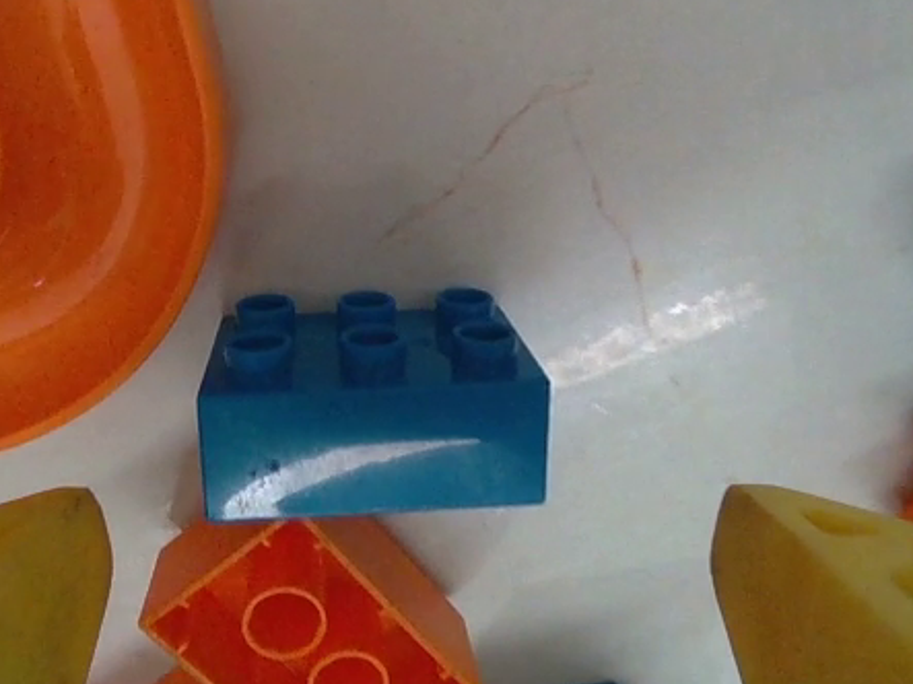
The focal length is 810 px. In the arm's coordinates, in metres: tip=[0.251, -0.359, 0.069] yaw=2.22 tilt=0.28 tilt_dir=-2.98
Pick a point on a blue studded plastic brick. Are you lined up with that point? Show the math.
Blue studded plastic brick: pixel (372, 415)
Going straight down, the gripper lands at: (393, 459)
Gap right in the image ≈ -0.003 m
Gap up in the image ≈ 0.007 m
Image right, in the arm's axes = (cos(yaw), sin(yaw)) = (cos(2.22), sin(2.22)) = (-0.605, 0.797)
Image up, in the arm's axes = (-sin(yaw), cos(yaw)) = (-0.797, -0.605)
Move = gap right × image right + gap up × image up = -0.003 × (-0.605, 0.797) + 0.007 × (-0.797, -0.605) = (-0.004, -0.007) m
Target = tip + move = (0.251, -0.359) + (-0.004, -0.007) = (0.247, -0.366) m
Length of the move = √((-0.004)² + (-0.007)²) = 0.008 m
Lined up (within 0.02 m)? 0.008 < 0.02, so yes
